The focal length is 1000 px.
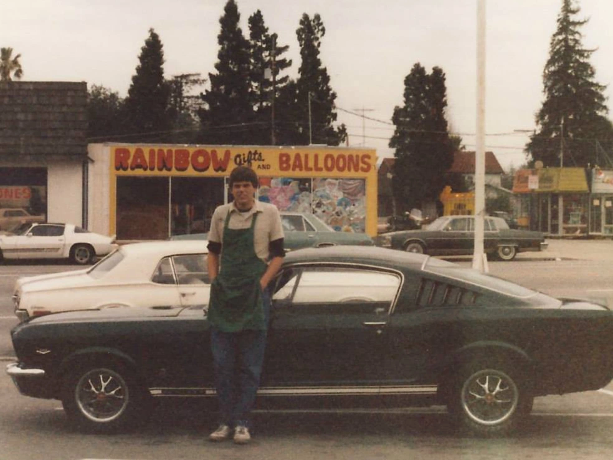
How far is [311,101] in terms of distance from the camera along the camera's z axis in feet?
213

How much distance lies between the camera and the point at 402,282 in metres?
7.10

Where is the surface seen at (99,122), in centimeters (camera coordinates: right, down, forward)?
(-1529, -792, 7411)

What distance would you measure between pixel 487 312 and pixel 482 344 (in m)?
0.24

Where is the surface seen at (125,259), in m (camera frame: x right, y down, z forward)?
(-1.91, 0.31, 10.52)

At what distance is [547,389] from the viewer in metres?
6.98

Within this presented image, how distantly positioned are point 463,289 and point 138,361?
2349 mm

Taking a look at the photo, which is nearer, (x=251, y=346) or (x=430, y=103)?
(x=251, y=346)

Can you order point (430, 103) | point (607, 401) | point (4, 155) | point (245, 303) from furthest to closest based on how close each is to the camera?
1. point (430, 103)
2. point (4, 155)
3. point (607, 401)
4. point (245, 303)

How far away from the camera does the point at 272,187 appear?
112ft

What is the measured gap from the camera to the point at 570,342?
22.9 feet

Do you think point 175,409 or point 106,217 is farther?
point 106,217

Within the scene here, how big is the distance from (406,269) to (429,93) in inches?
2655

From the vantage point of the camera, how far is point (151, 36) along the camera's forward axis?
67.8 metres

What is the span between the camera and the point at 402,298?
706cm

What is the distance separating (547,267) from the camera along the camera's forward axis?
26.6 meters

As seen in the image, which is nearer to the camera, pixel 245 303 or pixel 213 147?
pixel 245 303

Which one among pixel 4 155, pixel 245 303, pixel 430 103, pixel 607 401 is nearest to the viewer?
pixel 245 303

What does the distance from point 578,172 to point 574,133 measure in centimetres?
2873

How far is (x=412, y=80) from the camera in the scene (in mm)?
72827

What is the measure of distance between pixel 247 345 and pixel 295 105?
5952cm

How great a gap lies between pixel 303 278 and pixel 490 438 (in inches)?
67.1

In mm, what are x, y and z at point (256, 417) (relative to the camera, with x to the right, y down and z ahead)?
(-382, 1441, 7715)
